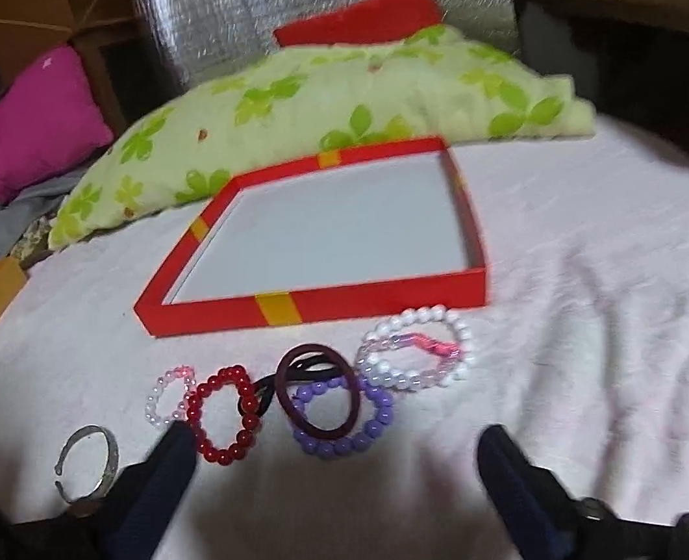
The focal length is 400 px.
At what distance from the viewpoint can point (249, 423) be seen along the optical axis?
0.656ft

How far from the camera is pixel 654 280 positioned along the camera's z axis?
231 millimetres

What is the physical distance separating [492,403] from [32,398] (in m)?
0.387

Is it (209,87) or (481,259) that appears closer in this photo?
(481,259)

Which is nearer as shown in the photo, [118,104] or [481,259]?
[481,259]

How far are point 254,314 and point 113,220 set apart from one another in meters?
0.447

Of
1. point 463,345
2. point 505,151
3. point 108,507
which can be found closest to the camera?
point 108,507

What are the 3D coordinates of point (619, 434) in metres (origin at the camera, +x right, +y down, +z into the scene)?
(0.134, 0.071, 0.148)

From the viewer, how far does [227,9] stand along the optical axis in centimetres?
88.4

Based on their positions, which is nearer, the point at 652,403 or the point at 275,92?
the point at 652,403

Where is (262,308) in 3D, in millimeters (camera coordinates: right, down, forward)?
(-56, 19, 267)

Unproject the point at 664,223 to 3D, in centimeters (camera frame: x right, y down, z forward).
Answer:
(29.8, -6.0, 28.1)

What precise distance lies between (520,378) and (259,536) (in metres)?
0.159

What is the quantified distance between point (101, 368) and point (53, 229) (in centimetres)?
47.1

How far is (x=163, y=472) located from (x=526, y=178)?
418mm

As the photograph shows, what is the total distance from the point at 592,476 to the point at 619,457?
0.63 inches

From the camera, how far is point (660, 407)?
0.154 meters

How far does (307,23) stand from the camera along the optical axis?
87.0 cm

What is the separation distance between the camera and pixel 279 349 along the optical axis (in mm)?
261

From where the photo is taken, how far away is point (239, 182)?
49.5cm

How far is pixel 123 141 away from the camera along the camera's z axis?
1.985 feet

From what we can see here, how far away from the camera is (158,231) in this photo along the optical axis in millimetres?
504

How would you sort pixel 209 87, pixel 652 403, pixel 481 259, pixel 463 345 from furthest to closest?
1. pixel 209 87
2. pixel 481 259
3. pixel 463 345
4. pixel 652 403
